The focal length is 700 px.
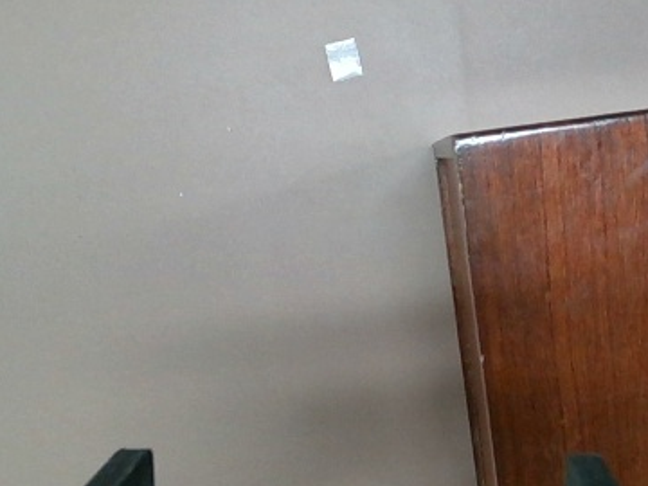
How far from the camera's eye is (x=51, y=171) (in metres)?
0.571

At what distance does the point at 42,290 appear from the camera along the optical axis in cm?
58.4

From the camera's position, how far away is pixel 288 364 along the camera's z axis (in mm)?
572

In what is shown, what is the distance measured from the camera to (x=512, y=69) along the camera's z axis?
0.527 meters

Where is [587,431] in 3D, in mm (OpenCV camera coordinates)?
(133, 95, 344)

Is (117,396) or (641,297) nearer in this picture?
(641,297)

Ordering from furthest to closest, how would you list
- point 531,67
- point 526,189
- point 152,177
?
point 152,177 > point 531,67 > point 526,189

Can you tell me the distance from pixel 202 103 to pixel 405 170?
0.548ft

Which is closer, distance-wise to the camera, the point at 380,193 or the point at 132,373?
the point at 380,193

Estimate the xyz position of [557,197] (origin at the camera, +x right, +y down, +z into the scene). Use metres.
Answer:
(0.115, -0.023, 0.332)

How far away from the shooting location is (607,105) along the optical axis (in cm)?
52.3

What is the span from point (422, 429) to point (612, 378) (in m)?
0.252

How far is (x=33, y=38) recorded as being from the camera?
56.0 centimetres

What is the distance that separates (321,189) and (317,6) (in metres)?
0.142

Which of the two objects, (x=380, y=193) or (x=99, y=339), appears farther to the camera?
(x=99, y=339)

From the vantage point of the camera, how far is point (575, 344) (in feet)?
1.114

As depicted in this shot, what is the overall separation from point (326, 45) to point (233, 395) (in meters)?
0.288

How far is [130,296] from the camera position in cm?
57.8

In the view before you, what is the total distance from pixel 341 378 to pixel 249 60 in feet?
0.860

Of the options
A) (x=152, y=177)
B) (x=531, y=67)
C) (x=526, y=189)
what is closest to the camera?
(x=526, y=189)

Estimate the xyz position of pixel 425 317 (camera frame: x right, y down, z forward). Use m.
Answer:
(0.082, 0.059, 0.557)

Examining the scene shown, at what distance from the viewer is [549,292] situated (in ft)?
1.109

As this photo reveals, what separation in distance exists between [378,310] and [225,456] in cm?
17.2
